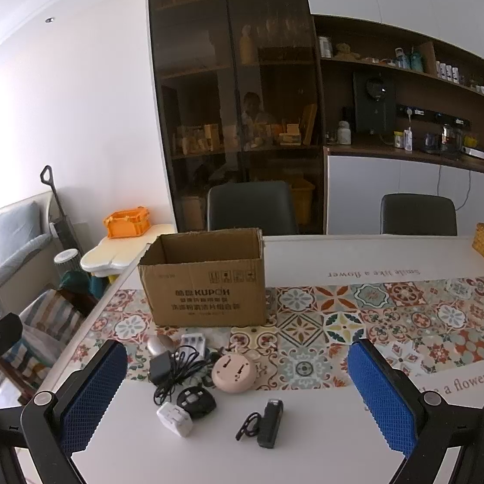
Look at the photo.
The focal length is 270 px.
> Which side edge of the image is the grey mouse close to, left or right?
Options: left | right
left
> Would the horizontal pixel coordinate of the centre be smaller than that of the grey mouse?
Options: yes | no
no
